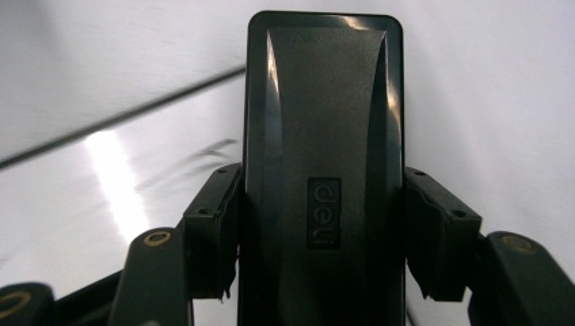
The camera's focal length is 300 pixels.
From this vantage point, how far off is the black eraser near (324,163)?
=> That's 7.9 cm.
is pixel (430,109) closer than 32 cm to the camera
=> Yes.
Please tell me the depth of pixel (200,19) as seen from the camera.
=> That's 12.2 cm.
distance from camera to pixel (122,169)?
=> Pixel (122,169) sits about 11.1 cm away.
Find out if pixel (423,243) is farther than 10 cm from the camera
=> No.
